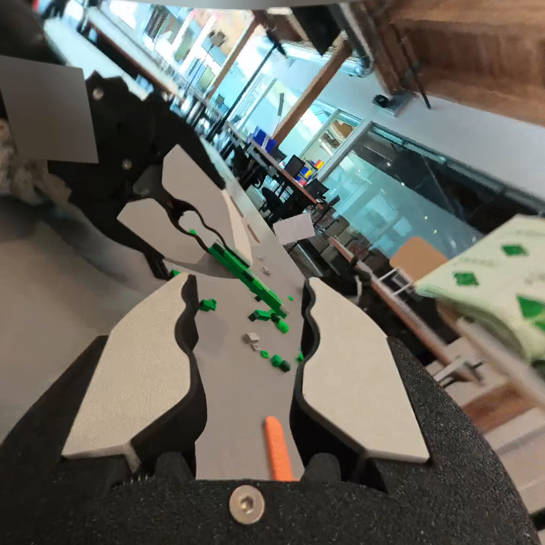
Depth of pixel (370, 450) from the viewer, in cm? Pixel (370, 450) sits about 6.0 cm away.
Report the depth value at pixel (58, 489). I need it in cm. Looks like 4.8 cm.
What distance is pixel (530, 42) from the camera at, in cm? Roughly 361.2 cm from the viewpoint.
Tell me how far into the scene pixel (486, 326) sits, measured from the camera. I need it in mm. Approximately 385 mm.
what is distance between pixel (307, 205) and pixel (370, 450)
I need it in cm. approx 385.4 cm
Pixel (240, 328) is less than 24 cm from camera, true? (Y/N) N
